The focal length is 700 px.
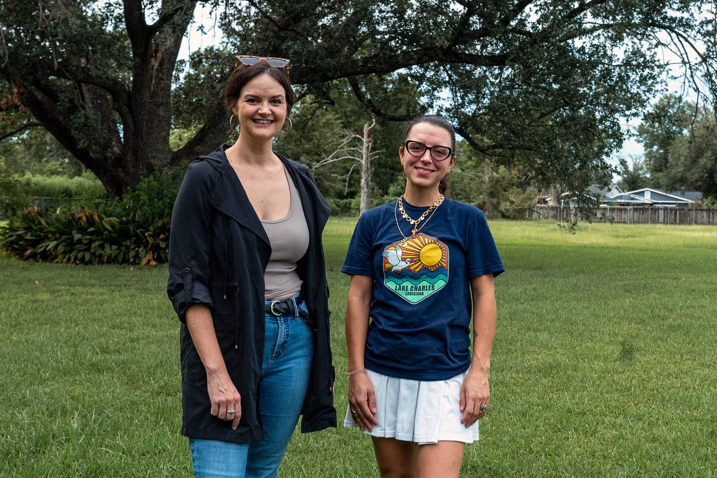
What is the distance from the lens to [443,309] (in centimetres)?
250

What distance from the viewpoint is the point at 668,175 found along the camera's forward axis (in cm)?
6688

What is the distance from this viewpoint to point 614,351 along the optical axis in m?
7.07

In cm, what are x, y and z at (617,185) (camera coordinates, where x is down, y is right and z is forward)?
(-601, 2930, 7962)

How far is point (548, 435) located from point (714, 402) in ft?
5.53

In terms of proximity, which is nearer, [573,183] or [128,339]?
[128,339]

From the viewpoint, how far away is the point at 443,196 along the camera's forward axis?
2.76m

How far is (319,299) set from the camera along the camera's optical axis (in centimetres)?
244

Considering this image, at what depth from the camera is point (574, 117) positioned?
43.1 ft

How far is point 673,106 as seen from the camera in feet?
48.1

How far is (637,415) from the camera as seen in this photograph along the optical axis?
16.5 ft

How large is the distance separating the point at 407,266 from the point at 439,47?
12.5 m

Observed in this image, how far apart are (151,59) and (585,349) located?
39.4 feet

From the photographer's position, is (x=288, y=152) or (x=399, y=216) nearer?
(x=399, y=216)

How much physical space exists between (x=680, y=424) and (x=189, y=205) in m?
4.02

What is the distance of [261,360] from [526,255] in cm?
1744

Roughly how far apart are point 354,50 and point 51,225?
767cm

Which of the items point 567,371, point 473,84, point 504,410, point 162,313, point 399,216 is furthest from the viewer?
point 473,84

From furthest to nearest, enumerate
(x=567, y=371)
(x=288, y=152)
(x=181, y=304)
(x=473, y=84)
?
(x=288, y=152) > (x=473, y=84) > (x=567, y=371) > (x=181, y=304)

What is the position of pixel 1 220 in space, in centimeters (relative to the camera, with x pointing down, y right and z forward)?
(-92, -1809, 3569)

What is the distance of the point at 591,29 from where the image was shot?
13094 millimetres

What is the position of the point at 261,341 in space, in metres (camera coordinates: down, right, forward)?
(0.33, -0.31, 2.25)
